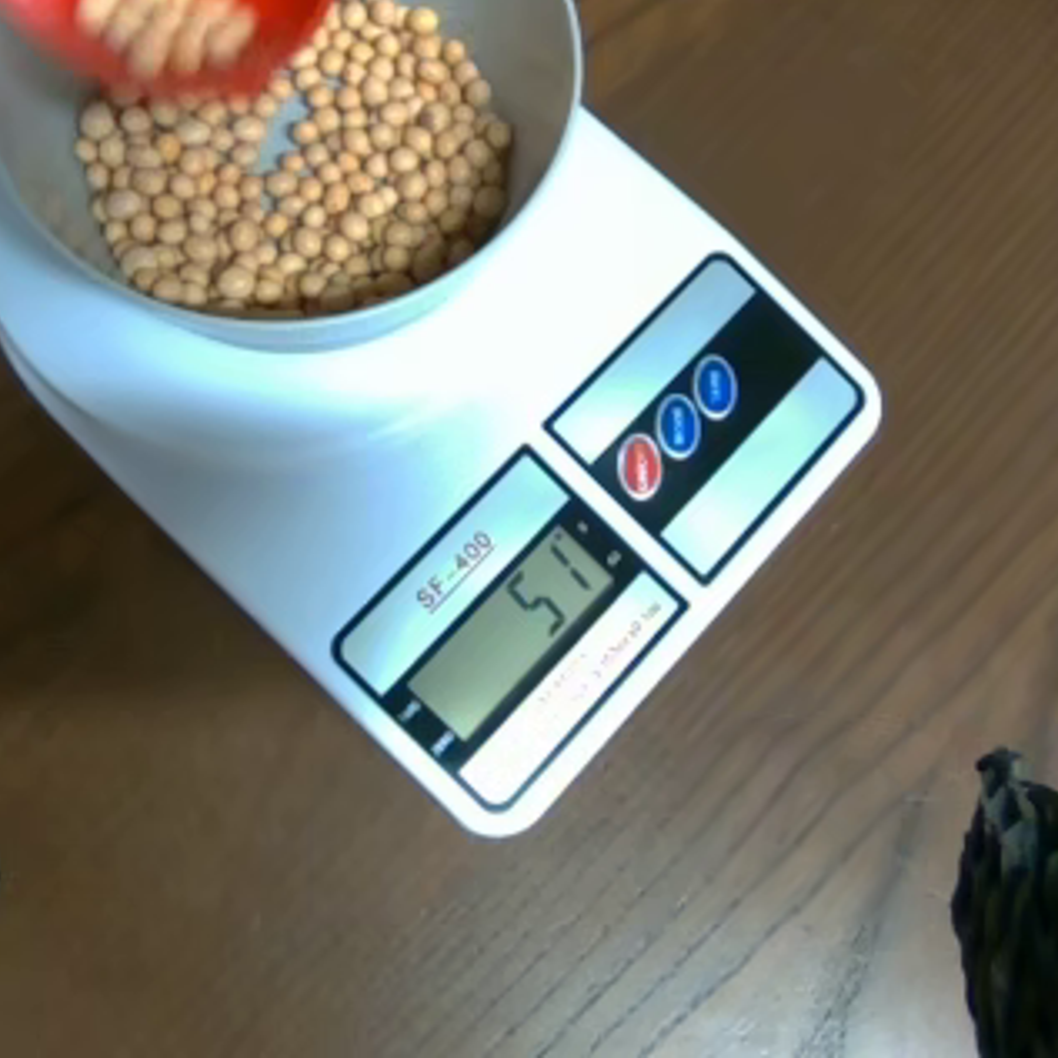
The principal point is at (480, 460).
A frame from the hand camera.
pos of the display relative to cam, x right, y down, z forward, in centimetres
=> [1.6, 3.1, 25.6]
